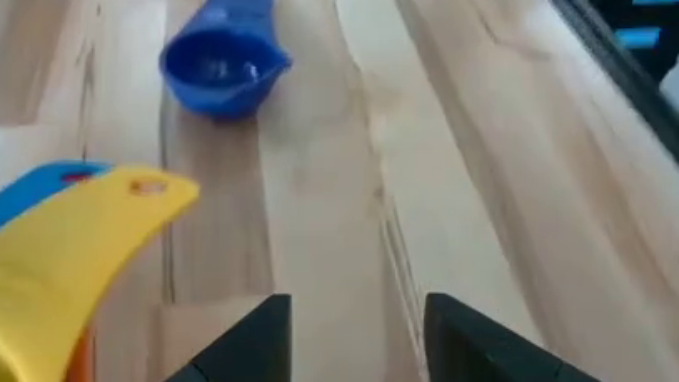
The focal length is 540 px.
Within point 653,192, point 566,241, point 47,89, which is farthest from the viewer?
point 47,89

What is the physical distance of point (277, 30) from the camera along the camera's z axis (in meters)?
0.304

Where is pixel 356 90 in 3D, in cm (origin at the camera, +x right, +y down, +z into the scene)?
(0.8, -4.9, 27.1)

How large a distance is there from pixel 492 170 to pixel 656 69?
1.334 feet

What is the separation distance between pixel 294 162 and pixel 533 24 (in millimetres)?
177

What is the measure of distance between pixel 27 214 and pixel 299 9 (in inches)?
8.92

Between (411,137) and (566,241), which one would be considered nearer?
(566,241)

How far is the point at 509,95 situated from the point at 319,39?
0.105 m

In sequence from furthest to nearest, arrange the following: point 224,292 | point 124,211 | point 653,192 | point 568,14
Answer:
point 568,14, point 653,192, point 224,292, point 124,211

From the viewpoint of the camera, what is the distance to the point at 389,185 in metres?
0.229

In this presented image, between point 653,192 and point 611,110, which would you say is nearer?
point 653,192

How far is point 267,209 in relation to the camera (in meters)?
0.217

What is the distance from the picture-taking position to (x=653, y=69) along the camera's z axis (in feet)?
1.790

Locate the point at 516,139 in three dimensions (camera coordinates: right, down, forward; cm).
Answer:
(8.1, -2.3, 25.4)

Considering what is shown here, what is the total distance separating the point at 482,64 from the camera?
0.292 meters

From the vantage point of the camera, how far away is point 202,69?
255 mm

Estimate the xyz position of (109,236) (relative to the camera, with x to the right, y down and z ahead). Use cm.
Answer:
(-5.5, 1.1, 12.6)

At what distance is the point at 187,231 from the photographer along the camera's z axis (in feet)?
0.679

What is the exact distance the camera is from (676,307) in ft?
0.647

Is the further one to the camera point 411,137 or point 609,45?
point 609,45

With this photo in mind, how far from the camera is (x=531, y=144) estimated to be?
0.827ft

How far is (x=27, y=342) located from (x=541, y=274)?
171 mm

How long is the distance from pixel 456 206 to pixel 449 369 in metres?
0.139
